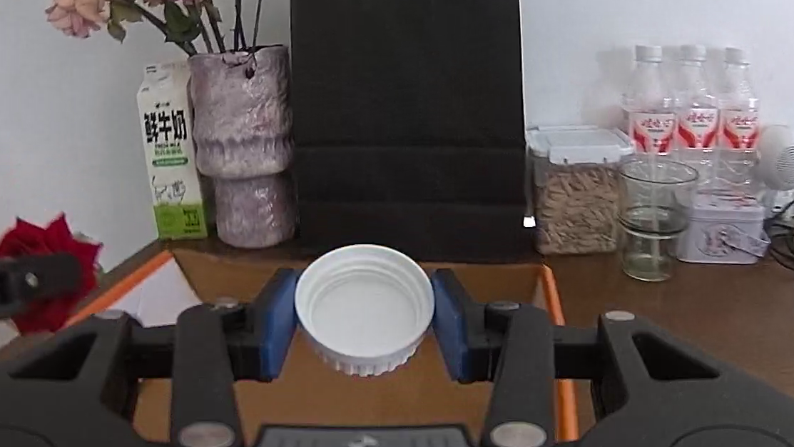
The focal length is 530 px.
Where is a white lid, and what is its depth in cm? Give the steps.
Location: (365, 301)
Opposite edges: (311, 341), (423, 271)
Size in the image = √((423 - 311)² + (341 - 271)²) = 132 px
True size ≈ 3.0 cm
Depth = focal length × true size / size in the image = 530 × 3.0 / 132 = 12.0 cm
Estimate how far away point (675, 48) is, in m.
0.547
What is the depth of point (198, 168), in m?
0.638
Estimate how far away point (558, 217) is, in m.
0.545
